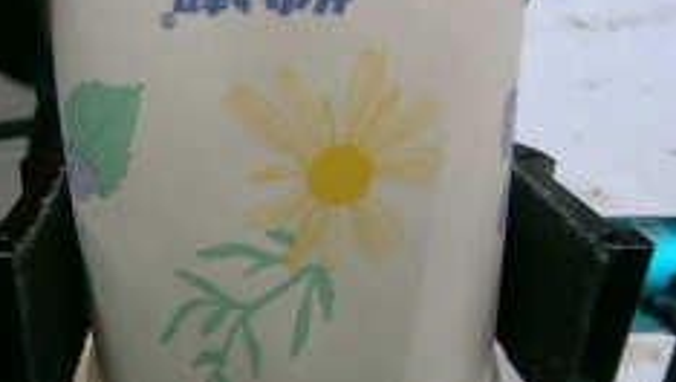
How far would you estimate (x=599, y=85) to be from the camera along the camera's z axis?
0.338 meters

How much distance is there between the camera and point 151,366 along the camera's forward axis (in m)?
0.079

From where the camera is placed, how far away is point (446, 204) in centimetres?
7.8

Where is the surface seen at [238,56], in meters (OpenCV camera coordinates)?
(-0.011, -0.014, 0.066)

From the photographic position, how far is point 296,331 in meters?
0.076

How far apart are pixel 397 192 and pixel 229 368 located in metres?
0.030

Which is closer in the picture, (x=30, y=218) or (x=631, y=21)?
(x=30, y=218)

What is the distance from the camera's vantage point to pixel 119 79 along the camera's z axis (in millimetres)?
67

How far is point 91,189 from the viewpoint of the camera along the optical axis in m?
0.075

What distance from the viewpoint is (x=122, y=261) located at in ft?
0.248

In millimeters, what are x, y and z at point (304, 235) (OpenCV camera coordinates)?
(-4, 5, 73)

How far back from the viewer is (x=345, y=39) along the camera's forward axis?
6.7 cm

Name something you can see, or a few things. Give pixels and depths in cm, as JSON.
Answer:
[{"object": "daisy", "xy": [336, 172], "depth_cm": 7.2}]

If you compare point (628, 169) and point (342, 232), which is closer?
point (342, 232)

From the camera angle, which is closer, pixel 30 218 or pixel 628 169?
pixel 30 218

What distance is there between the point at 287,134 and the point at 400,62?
0.014 metres

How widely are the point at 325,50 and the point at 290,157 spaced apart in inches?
0.47

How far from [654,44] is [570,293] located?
327 millimetres
